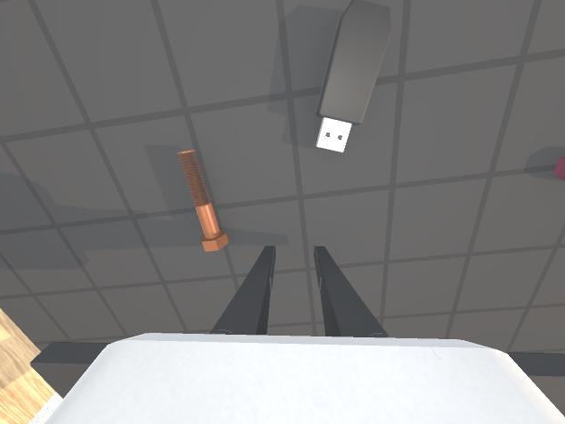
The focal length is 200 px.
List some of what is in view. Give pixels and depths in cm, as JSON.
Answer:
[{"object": "plug", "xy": [351, 70], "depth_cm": 7.5}, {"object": "bolt", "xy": [202, 203], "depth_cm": 9.8}]

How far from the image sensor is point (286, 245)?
0.116 metres

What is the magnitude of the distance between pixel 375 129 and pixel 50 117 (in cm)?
14.9

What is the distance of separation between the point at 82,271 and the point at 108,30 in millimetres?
132

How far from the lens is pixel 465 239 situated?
0.111 meters

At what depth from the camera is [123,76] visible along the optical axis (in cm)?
8.7

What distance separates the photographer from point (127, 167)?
0.102 meters

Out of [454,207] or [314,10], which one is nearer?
[314,10]

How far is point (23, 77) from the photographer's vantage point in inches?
3.50

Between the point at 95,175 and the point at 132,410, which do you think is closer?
the point at 132,410

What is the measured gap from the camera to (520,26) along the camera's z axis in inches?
2.97

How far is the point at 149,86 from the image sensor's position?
0.289 ft

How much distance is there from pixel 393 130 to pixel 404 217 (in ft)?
0.151

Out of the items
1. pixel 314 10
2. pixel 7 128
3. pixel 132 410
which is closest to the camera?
pixel 132 410

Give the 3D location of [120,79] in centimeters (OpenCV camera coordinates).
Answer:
(-6.9, -5.6, 8.8)

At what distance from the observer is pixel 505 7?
0.242 feet

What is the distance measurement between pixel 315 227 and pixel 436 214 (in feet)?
0.211

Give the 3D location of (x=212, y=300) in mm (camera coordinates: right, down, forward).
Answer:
(-46, 60, 135)
